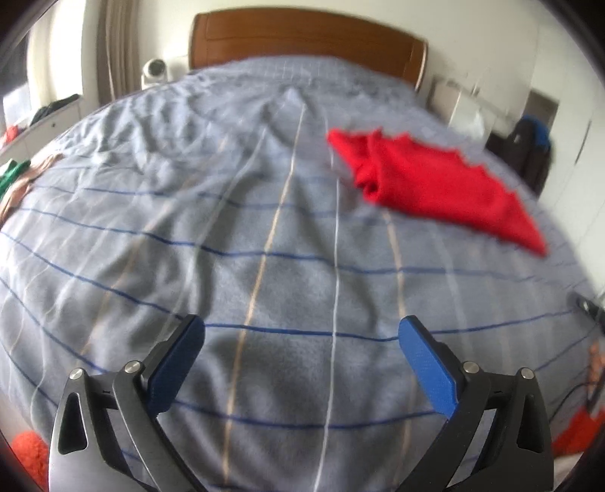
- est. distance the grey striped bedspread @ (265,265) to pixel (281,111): 372 millimetres
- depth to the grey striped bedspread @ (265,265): 140 millimetres
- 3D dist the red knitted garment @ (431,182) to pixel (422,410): 231 millimetres
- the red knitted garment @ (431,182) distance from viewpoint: 230 millimetres
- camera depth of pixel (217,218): 162 millimetres
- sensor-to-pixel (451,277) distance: 152 millimetres
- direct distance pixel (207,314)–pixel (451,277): 171 millimetres
